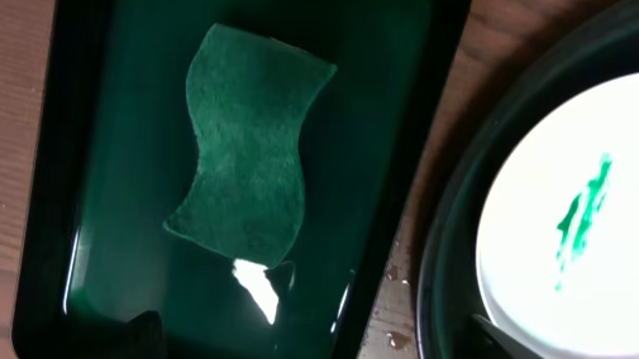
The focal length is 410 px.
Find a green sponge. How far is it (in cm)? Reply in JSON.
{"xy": [256, 81], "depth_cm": 20.6}
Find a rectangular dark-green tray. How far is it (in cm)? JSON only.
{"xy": [375, 17], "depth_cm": 22.7}
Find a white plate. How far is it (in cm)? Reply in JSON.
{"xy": [600, 297], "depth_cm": 25.2}
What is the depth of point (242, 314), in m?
0.260
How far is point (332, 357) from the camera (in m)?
0.264
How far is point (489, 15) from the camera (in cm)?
22.9
